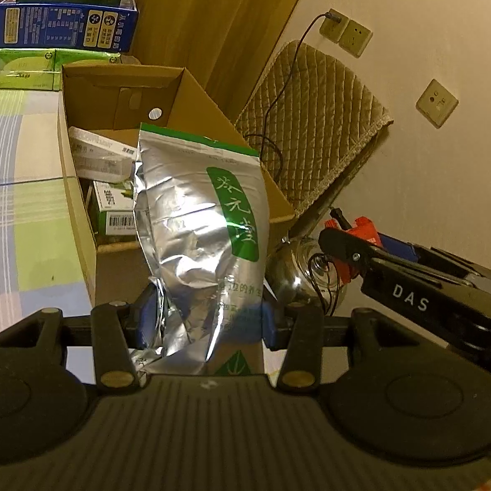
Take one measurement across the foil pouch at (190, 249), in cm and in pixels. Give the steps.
True span ≈ 5.7 cm
Edge pixels: (142, 249), (266, 250)
Span in pixels = √((266 - 142)² + (250 - 249)²) = 124 px
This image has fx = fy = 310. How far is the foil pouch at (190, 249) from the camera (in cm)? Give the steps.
Depth = focal length × true span / span in pixels = 310 × 5.7 / 124 = 14.2 cm
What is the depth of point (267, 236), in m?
0.148
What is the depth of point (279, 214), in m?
0.341
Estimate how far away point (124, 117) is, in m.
0.508
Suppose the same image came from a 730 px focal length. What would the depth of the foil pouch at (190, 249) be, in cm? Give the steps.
Depth = focal length × true span / span in pixels = 730 × 5.7 / 124 = 33.6 cm
